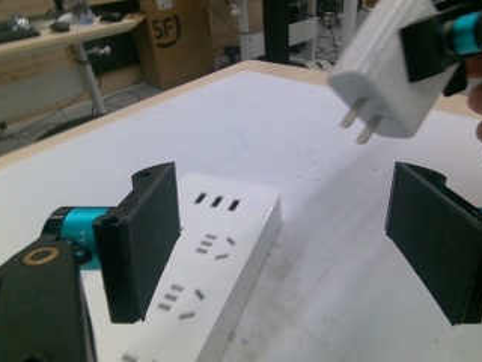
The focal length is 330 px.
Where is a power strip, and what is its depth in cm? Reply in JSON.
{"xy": [229, 208], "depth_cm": 23.6}
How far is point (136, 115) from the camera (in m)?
0.461
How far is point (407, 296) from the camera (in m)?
0.202
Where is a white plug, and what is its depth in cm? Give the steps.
Position in the image: (390, 101)
Opposite edges: (350, 42), (435, 99)
Apparent span = √((435 − 350)² + (99 − 42)²) = 102 px
Real span ≈ 4.7 cm
Distance from the camera = focal length × real span ÷ apparent span = 330 × 4.7 ÷ 102 = 15.2 cm
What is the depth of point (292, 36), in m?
2.412
